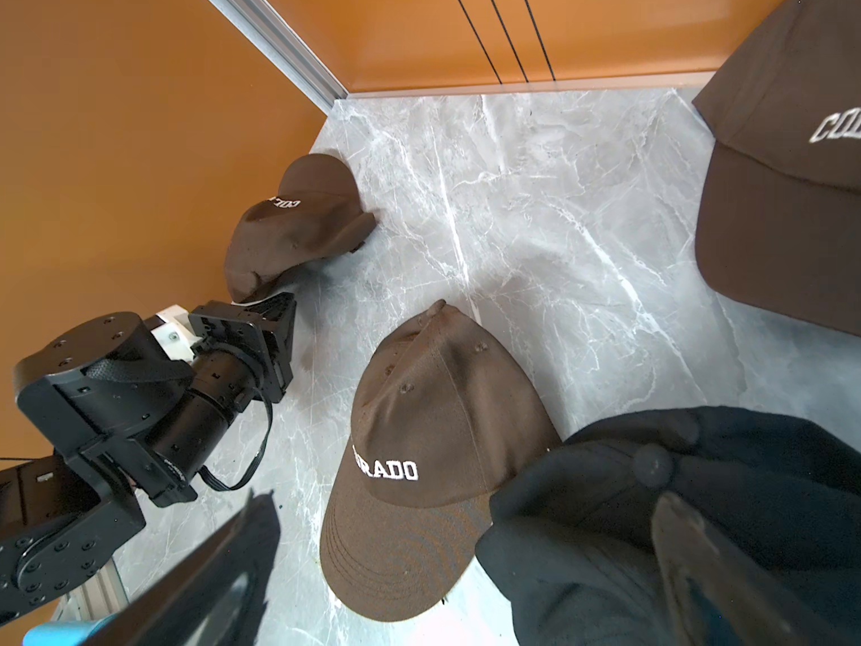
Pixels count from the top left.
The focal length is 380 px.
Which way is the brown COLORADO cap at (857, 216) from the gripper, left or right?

right

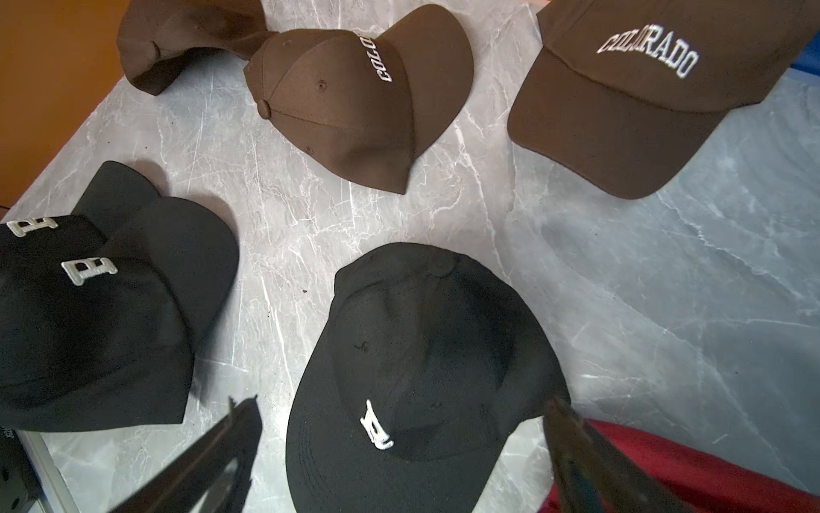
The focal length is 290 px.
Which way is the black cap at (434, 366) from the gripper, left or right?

right

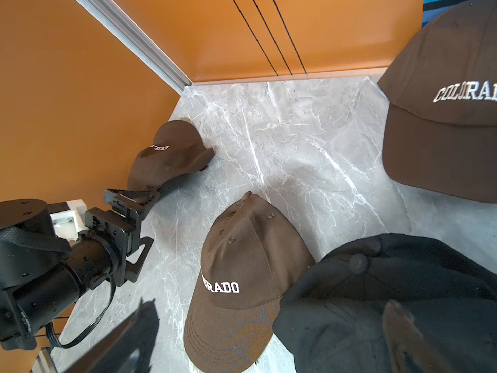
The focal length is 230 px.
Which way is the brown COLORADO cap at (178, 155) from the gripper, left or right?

left

